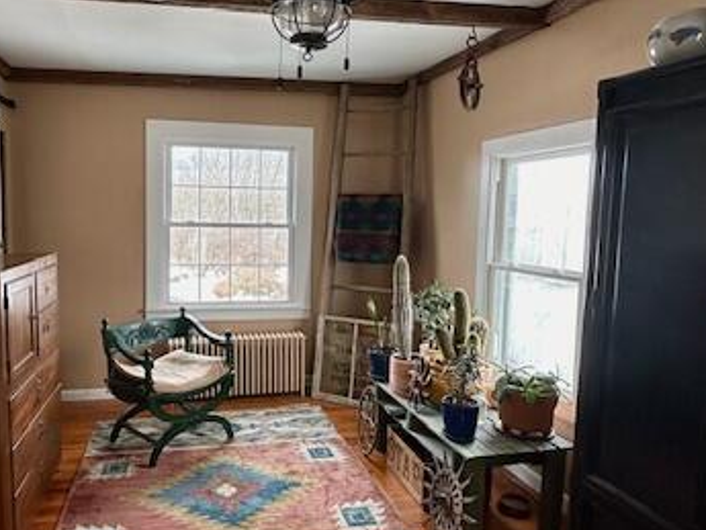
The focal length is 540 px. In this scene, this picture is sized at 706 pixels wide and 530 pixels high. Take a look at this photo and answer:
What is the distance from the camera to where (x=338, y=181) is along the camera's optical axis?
4234 millimetres

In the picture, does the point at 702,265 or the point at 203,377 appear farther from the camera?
the point at 203,377

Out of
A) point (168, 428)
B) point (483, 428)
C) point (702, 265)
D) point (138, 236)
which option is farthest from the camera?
point (138, 236)

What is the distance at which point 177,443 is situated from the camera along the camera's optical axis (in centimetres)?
321

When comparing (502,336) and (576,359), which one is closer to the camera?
(576,359)

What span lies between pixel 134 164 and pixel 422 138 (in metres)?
2.15

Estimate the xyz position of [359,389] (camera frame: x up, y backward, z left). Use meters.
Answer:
(-0.94, -4.14, -0.01)

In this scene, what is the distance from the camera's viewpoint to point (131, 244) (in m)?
3.86

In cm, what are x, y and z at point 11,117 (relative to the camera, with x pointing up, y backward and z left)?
(104, -349, 241)

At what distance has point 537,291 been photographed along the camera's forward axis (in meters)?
3.11

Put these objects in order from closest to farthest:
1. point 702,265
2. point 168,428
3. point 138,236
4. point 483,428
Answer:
point 702,265
point 483,428
point 168,428
point 138,236

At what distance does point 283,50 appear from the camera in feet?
10.9

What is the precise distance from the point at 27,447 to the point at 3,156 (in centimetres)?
213

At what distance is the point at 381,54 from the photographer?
11.5 feet

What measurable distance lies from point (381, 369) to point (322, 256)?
1.26 meters

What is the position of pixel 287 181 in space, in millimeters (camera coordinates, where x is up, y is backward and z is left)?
(656, -4219, 544)

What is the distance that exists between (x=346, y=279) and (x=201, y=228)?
3.97ft

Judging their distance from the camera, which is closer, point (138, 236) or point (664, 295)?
point (664, 295)

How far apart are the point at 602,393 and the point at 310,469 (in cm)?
171

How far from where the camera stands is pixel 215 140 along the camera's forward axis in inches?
156

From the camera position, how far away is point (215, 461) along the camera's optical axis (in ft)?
9.90

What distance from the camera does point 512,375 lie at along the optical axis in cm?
269

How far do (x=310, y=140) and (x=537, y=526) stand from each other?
2885mm
